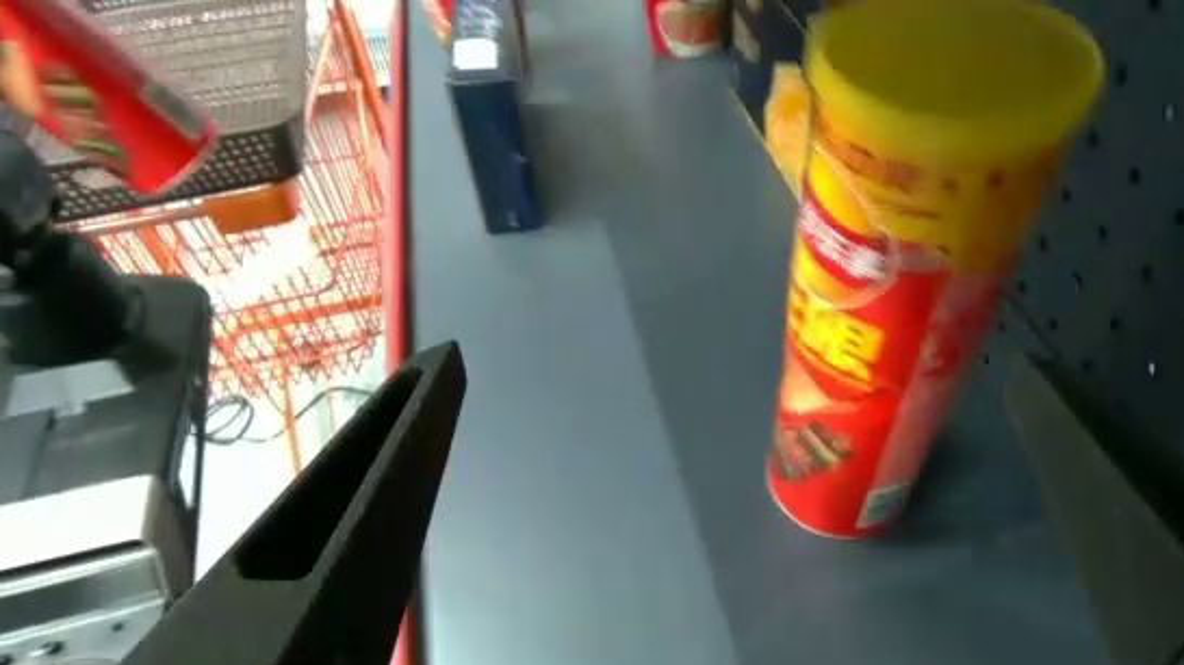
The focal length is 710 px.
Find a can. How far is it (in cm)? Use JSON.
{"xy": [74, 83], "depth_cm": 29.5}
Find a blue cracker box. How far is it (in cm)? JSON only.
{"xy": [488, 33], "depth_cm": 43.6}
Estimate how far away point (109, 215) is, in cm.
69.4
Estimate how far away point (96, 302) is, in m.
0.50
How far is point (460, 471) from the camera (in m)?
0.37
